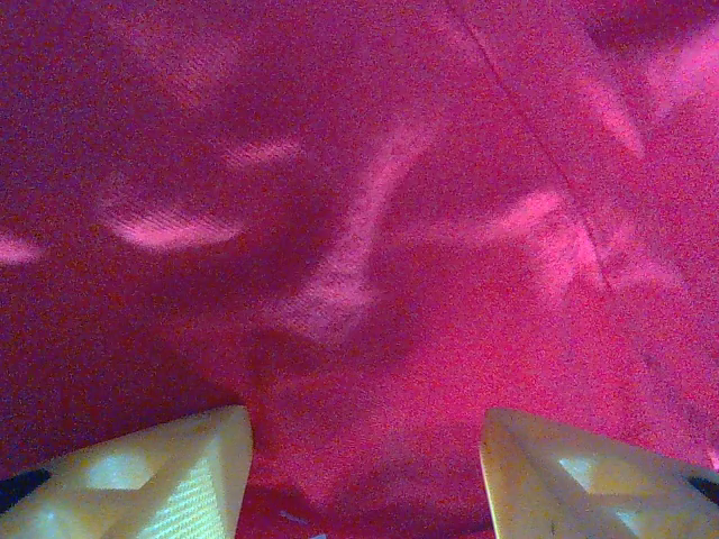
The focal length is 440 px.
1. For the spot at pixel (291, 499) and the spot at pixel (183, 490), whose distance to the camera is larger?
the spot at pixel (291, 499)
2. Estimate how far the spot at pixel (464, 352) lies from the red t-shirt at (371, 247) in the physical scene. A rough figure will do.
4 centimetres
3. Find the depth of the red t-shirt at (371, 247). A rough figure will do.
9 centimetres
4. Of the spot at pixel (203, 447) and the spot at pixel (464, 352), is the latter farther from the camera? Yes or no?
yes
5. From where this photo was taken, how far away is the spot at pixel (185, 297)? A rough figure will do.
8 centimetres
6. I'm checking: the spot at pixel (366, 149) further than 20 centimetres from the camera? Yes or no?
no
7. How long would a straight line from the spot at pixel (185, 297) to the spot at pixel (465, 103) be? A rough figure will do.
7 centimetres
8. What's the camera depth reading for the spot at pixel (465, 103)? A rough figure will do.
9 centimetres
